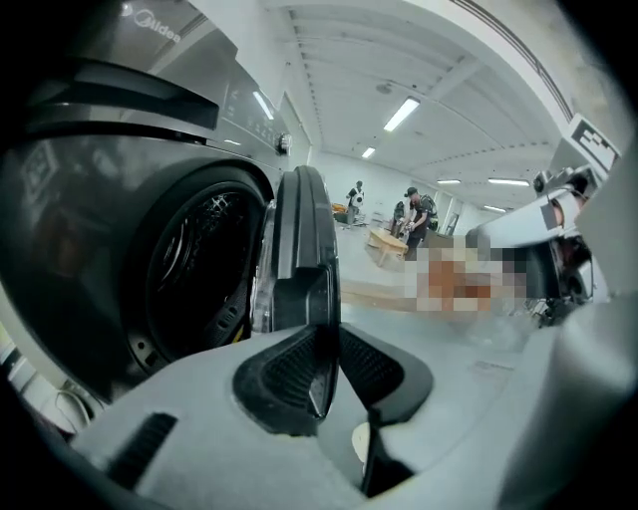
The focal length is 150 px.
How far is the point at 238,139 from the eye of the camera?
173 millimetres

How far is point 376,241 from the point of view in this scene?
2.687 metres

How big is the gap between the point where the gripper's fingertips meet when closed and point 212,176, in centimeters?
21.9

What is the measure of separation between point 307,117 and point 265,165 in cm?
384.4

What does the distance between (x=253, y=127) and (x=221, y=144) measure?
3.44 inches

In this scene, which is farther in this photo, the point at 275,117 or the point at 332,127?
the point at 332,127

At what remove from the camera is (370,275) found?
2.055m

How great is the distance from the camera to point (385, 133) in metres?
3.028

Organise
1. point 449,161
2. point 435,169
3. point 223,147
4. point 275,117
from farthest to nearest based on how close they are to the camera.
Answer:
point 435,169
point 449,161
point 275,117
point 223,147

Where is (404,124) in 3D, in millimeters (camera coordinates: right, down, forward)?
(1726, -2716, 2341)

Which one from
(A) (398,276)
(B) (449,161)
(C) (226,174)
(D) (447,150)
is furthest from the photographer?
(B) (449,161)

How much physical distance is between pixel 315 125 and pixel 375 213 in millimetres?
3557

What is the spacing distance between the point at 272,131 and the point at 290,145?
0.103 meters

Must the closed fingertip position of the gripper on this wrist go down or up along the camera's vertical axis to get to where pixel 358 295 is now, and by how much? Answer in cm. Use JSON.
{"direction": "down", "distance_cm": 32.5}

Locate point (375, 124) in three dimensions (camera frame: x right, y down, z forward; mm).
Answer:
(1225, -2971, 2719)

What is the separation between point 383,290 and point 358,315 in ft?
2.671

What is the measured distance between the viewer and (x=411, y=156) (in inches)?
150.02

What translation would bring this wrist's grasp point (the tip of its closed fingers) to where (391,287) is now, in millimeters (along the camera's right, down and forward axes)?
(862, 377, 1657)

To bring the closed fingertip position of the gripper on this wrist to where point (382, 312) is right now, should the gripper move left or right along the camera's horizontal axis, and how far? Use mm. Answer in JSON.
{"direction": "right", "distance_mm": 420}

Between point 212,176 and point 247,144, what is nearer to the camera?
point 212,176

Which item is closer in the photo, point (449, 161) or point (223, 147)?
point (223, 147)

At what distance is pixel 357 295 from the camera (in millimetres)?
1294

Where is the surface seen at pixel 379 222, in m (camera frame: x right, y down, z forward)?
(2.156, -1.150, 5.391)

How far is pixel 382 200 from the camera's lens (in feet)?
17.154

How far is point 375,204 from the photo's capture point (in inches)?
207.58

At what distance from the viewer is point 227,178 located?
0.624 feet

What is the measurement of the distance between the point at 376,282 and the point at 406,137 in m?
3.634
